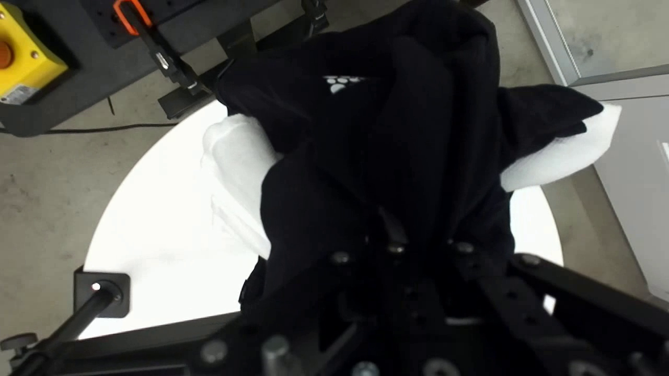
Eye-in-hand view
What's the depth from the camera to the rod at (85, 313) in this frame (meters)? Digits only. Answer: 0.59
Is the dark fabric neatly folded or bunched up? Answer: The dark fabric is bunched up in a loose, crumpled heap.
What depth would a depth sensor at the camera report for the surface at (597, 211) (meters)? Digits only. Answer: 1.65
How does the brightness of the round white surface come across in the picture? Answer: It is overexposed, so it looks like plain glowing white with almost no detail.
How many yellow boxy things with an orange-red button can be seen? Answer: Just one
